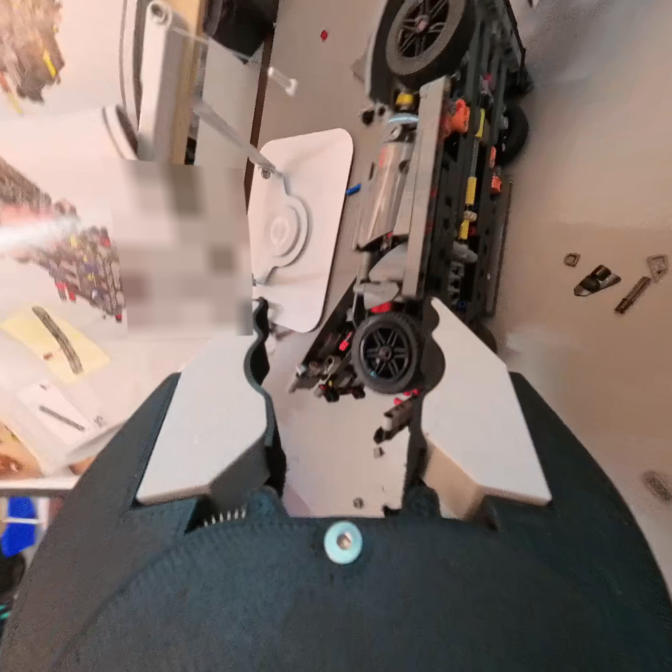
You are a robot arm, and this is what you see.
Input: what is distance of the car located at 446,188 to the camera
Measure in cm. No need to be exact.
Output: 16
Input: Tell me the distance from the viewpoint to the manual located at 50,242. Measure in cm. No need to be exact.
Output: 18
Input: what is the distance from camera to pixel 64,190 minus the distance to pixel 422,461
Measure in cm. No need to be exact.
Output: 10
